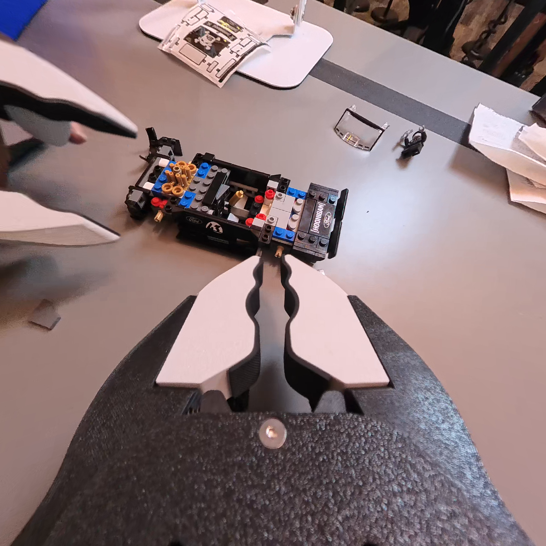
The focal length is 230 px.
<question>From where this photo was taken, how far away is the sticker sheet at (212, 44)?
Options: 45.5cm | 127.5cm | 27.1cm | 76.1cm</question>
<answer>27.1cm</answer>
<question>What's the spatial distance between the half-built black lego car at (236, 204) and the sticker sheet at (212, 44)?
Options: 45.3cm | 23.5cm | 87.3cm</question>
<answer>23.5cm</answer>
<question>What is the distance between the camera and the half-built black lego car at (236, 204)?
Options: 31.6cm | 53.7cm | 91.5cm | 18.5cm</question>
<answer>18.5cm</answer>
